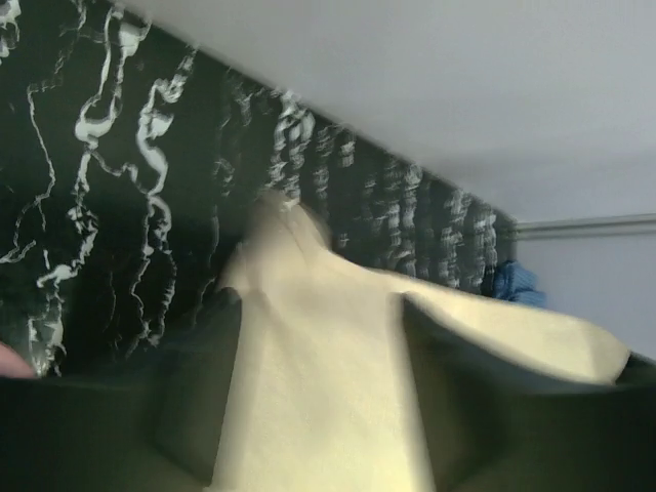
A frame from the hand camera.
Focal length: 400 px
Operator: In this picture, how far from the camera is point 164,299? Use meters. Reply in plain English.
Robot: Relative to the camera, point 164,299 sits at a depth of 0.305 meters.
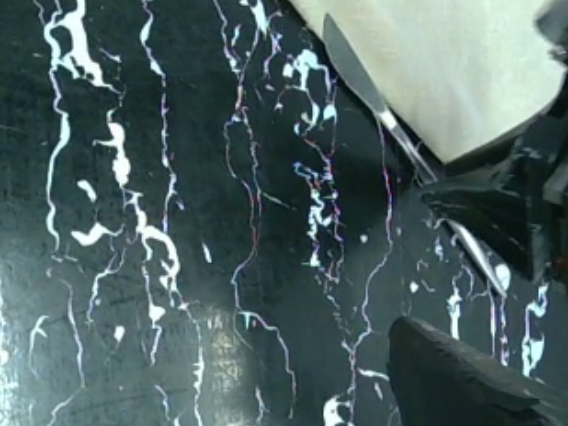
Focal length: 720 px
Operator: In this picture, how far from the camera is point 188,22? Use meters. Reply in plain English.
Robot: Relative to the camera, point 188,22 sits at a depth of 0.351 meters.
